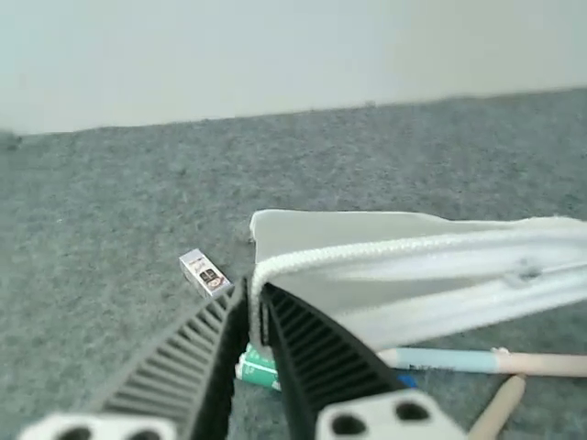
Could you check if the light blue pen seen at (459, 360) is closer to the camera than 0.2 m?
Nope

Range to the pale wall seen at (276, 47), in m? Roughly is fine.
Roughly 0.46 m

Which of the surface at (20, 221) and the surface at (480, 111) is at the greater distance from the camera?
The surface at (480, 111)

